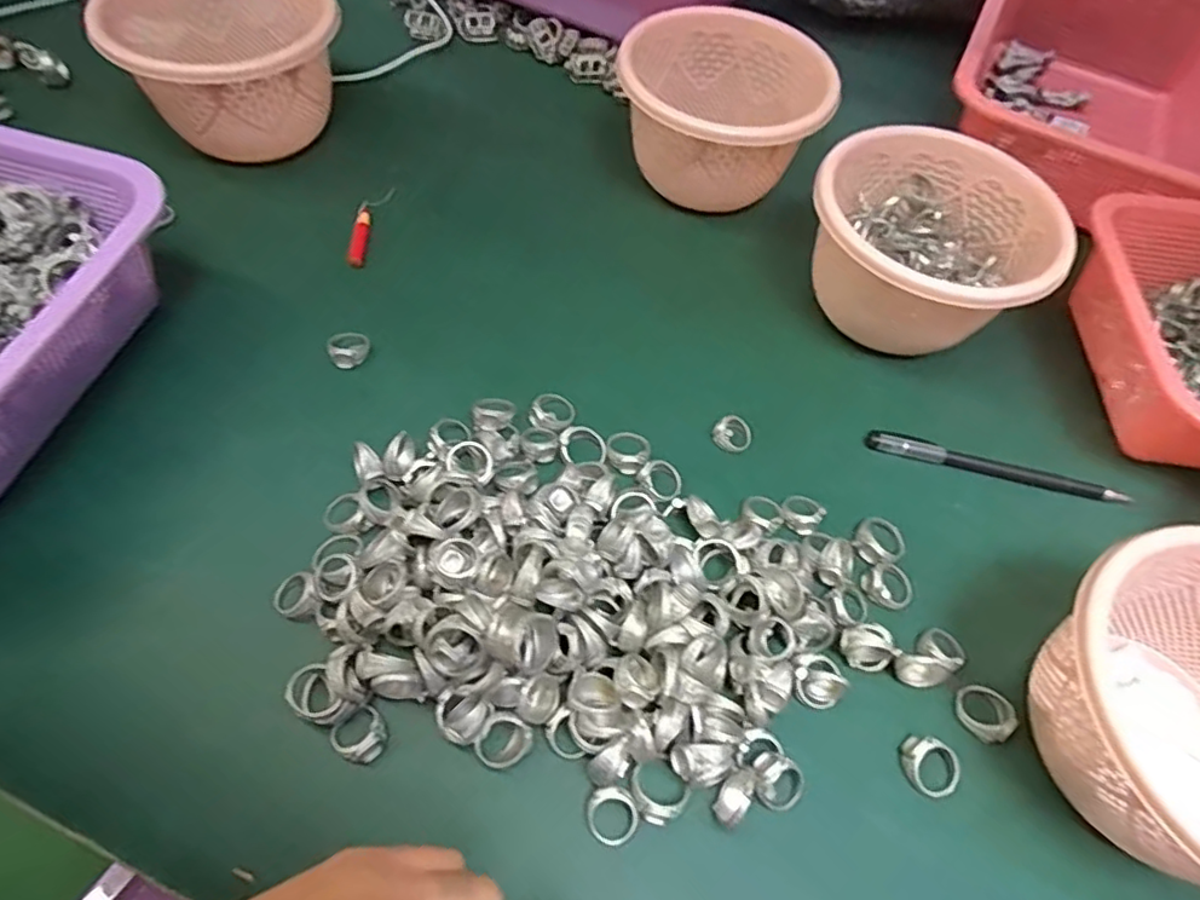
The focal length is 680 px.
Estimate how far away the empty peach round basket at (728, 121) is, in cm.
49.7
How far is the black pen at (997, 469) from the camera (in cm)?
40.5
